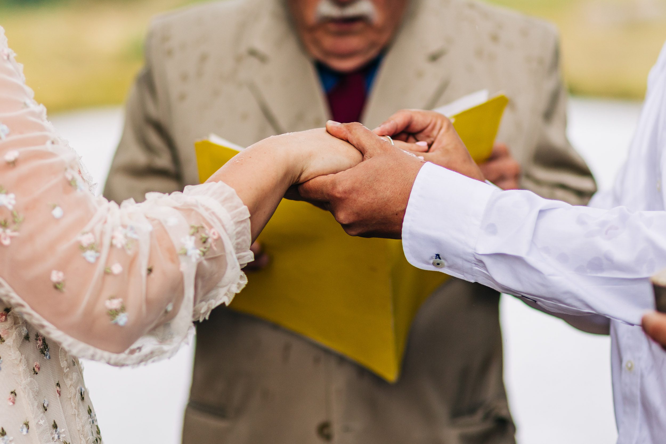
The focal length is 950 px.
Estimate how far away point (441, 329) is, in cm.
122.6
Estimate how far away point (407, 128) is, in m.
1.04
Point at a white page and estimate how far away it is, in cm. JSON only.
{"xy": [464, 103], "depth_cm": 111.1}
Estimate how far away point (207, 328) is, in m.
1.25
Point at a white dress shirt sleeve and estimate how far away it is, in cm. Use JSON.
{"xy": [534, 245], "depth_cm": 92.2}
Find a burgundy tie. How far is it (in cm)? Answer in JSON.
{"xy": [348, 97], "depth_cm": 128.9}
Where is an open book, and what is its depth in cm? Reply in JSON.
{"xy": [346, 267], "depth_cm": 107.1}
